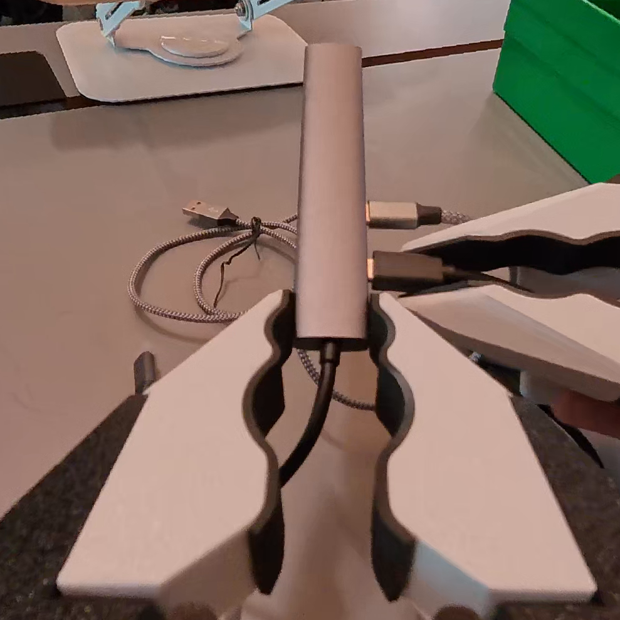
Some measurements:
estimated depth of the point at (79, 310) = 0.271 m
estimated depth of the hub seen at (330, 191) = 0.157 m
estimated depth of the point at (0, 502) = 0.197 m
estimated depth of the point at (141, 476) = 0.078 m
estimated depth of the point at (64, 569) = 0.064 m
estimated depth of the point at (407, 578) = 0.069 m
the point at (283, 284) depth from viewpoint = 0.297 m
Euclidean the point at (64, 569)–the point at (141, 476) = 0.017 m
